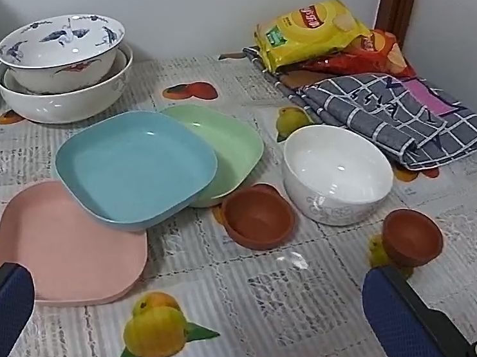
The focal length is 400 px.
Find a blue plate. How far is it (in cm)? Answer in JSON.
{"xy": [135, 167], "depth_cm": 39.9}
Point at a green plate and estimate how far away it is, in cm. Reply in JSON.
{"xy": [235, 144], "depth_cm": 47.5}
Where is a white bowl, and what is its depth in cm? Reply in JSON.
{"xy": [339, 175], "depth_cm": 42.8}
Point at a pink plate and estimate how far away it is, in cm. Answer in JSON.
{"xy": [78, 260], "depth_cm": 34.4}
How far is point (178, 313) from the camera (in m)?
0.32
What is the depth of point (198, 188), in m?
0.36
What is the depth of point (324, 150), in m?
0.44
